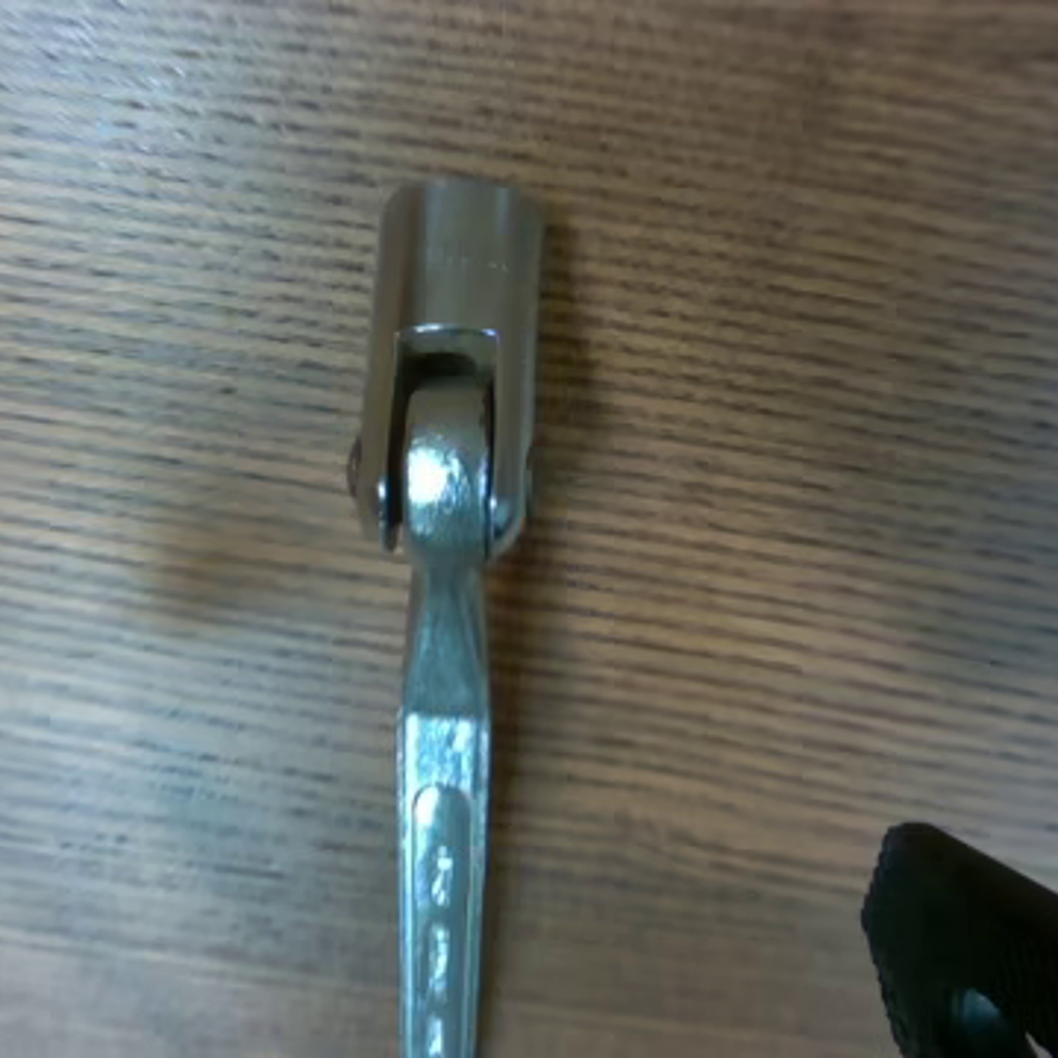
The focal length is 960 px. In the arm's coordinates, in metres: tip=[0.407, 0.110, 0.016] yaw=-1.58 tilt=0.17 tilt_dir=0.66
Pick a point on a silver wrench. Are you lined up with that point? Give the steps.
Silver wrench: pixel (442, 451)
Spot straight below the gripper: (432, 805)
Error right in the image ≈ 0.002 m
Error up in the image ≈ 0.042 m
Image right, in the arm's axes = (cos(yaw), sin(yaw)) = (cos(-1.58), sin(-1.58)) = (-0.009, -1.000)
Image up, in the arm's axes = (-sin(yaw), cos(yaw)) = (1.000, -0.009)
Move = error right × image right + error up × image up = 0.002 × (-0.009, -1.000) + 0.042 × (1.000, -0.009) = (0.042, -0.002) m
New position = tip + move = (0.407, 0.110) + (0.042, -0.002) = (0.449, 0.108) m
Distance to move = √(0.042² + (-0.002)²) = 0.042 m
Lined up (within 0.02 m)? 0.042 ≥ 0.02, so no
